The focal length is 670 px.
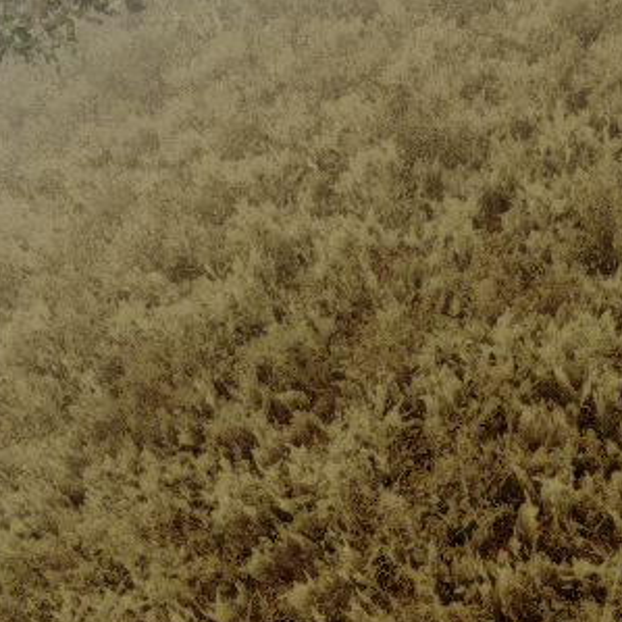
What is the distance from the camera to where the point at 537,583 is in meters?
2.70

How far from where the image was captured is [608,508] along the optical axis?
2770 millimetres

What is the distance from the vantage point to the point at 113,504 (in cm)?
400

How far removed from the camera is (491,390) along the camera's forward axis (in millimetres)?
3729

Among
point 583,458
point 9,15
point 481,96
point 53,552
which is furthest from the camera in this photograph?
point 9,15

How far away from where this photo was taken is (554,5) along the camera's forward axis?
6419 millimetres

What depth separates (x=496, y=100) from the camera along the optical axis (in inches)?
252

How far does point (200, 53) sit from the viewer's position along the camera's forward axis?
9610 millimetres

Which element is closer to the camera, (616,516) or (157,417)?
(616,516)

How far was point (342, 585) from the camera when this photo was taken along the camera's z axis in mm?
3199

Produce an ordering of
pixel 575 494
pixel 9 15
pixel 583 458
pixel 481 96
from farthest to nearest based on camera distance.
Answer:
1. pixel 9 15
2. pixel 481 96
3. pixel 583 458
4. pixel 575 494

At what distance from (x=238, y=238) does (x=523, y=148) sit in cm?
223

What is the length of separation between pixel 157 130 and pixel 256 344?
435 cm

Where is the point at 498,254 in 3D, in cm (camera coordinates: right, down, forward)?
(129, -37, 455)

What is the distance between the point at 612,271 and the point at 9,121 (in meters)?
8.92

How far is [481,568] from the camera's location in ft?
9.32

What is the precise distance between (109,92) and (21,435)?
6211 millimetres

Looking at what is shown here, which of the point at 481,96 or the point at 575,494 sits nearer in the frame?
the point at 575,494

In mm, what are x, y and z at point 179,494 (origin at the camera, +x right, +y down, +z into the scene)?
(-749, 1071, 3800)

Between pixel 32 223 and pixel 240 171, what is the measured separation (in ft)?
7.46

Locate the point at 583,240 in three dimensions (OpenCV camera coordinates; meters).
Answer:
(1.84, -0.46, 4.46)

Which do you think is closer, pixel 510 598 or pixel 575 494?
pixel 510 598

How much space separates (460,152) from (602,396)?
10.1ft
